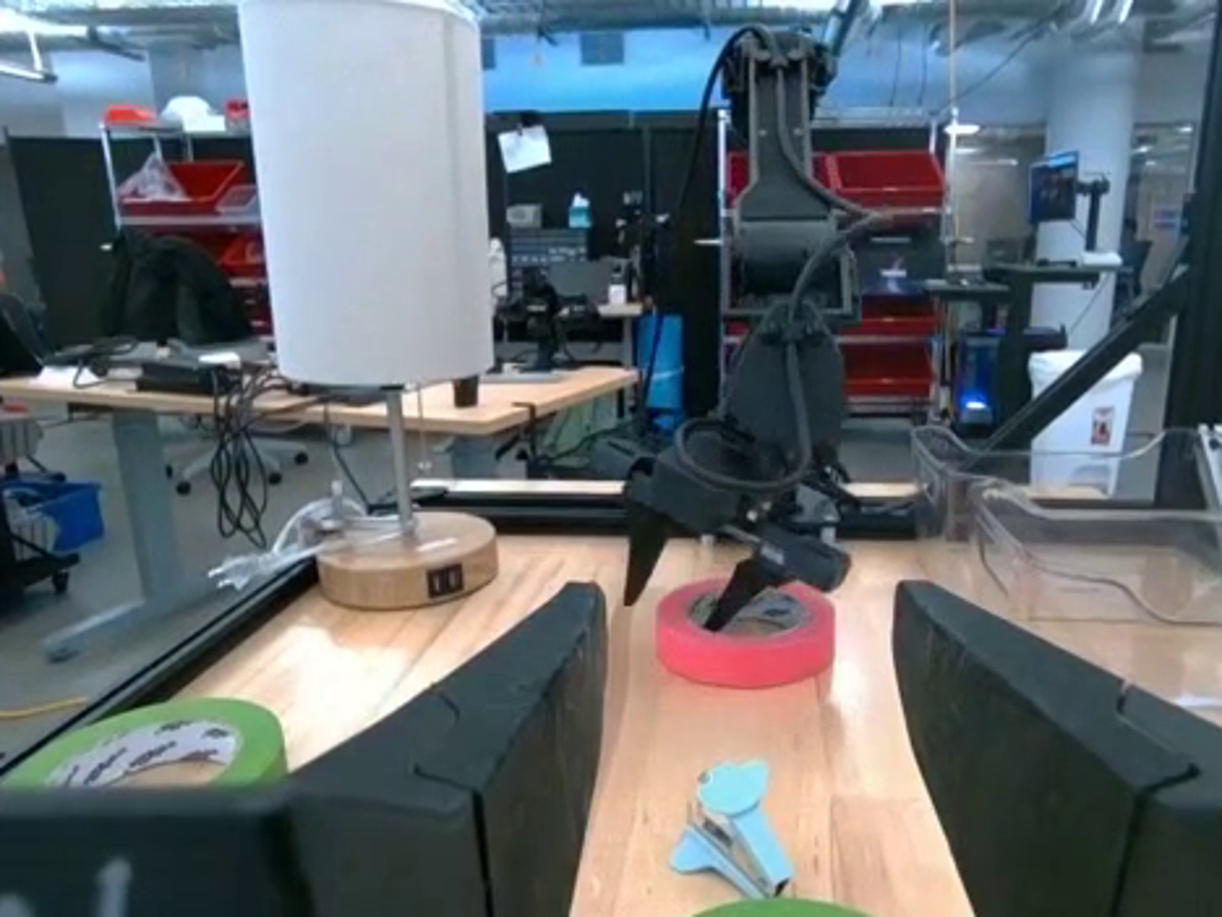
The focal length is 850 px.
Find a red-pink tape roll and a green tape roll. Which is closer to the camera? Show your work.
Red-pink tape roll: pixel (768, 662), depth: about 51.0 cm
Green tape roll: pixel (223, 732), depth: about 43.2 cm
Depths: 43.2 < 51.0
Answer: green tape roll
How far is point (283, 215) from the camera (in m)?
0.56
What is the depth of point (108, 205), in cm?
452.8
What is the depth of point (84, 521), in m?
3.31
